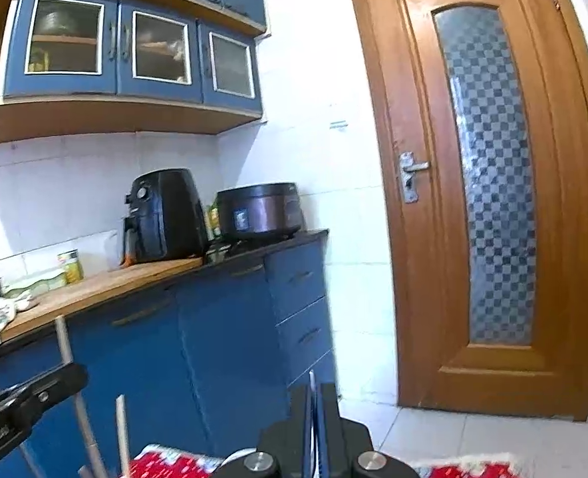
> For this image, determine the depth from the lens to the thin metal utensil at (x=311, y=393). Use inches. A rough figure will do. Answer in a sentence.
The distance from the camera to the thin metal utensil at (x=311, y=393) is 4 in.
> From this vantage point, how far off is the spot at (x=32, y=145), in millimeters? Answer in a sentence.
The camera is separated from the spot at (x=32, y=145) by 908 mm.
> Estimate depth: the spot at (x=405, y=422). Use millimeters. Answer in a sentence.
In camera coordinates, the spot at (x=405, y=422) has a depth of 1240 mm.
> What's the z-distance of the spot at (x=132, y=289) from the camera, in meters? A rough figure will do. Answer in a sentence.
Looking through the camera, the spot at (x=132, y=289) is about 0.69 m away.
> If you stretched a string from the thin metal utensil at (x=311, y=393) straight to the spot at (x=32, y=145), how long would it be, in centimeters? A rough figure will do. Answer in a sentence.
Taking depth into account, the thin metal utensil at (x=311, y=393) and the spot at (x=32, y=145) are 125 cm apart.
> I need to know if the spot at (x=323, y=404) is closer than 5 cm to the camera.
No
